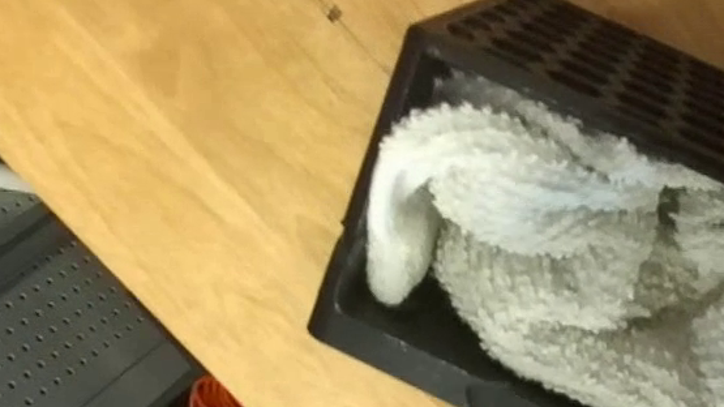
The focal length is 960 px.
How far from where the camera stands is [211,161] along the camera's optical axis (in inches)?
15.13

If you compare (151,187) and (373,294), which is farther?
(151,187)

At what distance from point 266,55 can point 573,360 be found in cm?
19.2

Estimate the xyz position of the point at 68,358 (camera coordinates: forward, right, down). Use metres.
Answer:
(1.160, -0.346, 0.185)

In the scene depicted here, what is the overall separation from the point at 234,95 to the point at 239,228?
5.3 cm

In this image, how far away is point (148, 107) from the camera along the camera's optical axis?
38.8 cm

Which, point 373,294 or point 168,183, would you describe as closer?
point 373,294

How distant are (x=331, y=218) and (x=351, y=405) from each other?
8.1 centimetres

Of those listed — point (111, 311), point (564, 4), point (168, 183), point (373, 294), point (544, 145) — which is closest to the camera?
point (544, 145)

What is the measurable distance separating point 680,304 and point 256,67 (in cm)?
20.0

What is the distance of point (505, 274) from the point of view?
0.221 metres

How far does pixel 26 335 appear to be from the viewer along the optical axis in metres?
1.133

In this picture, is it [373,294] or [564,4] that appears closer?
[373,294]

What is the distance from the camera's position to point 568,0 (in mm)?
322

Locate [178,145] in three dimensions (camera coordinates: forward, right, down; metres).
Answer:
(0.388, -0.071, -0.022)

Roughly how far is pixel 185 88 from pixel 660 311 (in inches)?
8.71

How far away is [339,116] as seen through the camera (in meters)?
0.362

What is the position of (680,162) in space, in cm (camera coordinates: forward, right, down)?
(19.3, 6.5, -0.9)

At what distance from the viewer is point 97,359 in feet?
3.898

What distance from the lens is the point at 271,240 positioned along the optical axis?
38.6 cm

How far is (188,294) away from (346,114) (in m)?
0.107

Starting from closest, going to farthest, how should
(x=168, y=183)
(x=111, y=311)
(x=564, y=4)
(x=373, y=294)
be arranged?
(x=373, y=294), (x=564, y=4), (x=168, y=183), (x=111, y=311)

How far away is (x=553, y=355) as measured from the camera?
0.219m
